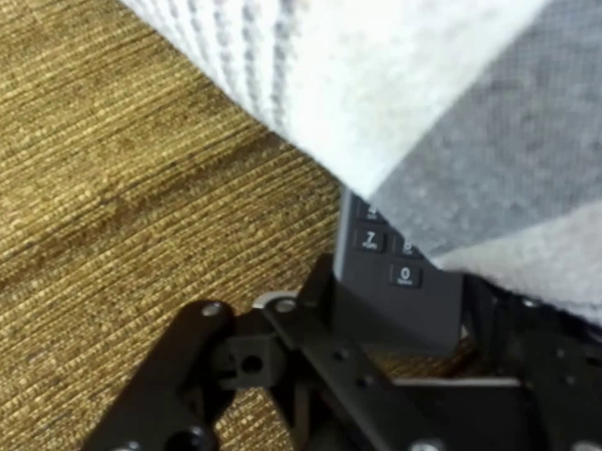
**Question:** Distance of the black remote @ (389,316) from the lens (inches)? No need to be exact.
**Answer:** About 6 inches

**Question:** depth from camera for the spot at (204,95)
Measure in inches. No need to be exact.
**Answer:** About 6 inches

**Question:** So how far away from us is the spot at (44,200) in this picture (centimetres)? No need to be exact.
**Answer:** About 15 centimetres

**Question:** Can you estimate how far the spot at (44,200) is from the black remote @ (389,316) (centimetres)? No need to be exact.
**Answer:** About 12 centimetres

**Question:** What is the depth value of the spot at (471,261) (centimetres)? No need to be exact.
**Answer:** About 10 centimetres

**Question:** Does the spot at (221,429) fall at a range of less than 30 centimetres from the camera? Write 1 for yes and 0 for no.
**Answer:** 1

